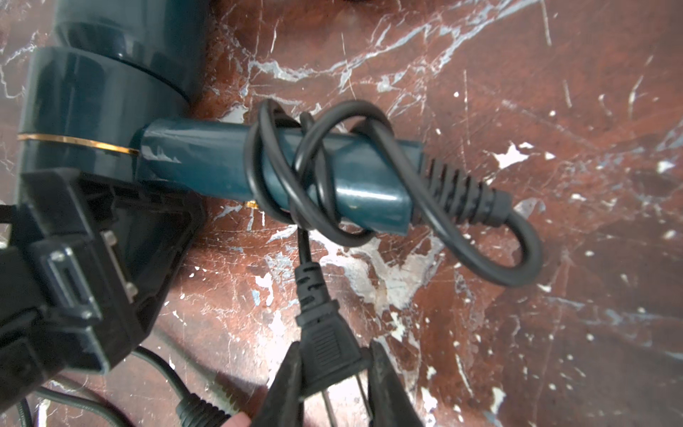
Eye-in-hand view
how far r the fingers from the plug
0.016 m.
